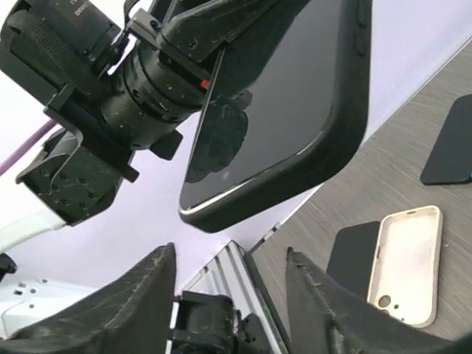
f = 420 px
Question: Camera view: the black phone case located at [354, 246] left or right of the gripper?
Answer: right

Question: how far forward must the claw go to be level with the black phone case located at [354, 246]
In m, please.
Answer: about 0.235 meters

